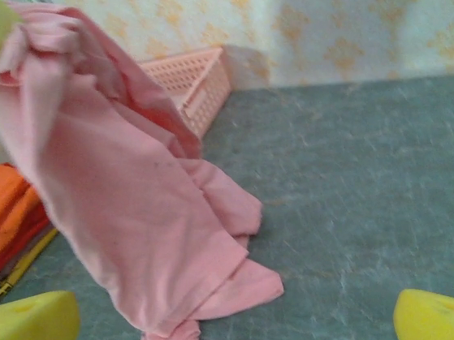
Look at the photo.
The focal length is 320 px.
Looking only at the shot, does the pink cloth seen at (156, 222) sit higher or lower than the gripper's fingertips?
higher
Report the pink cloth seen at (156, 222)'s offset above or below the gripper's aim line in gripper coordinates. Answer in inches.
down by 3.2 in
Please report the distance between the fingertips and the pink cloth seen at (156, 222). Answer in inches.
8.0 in
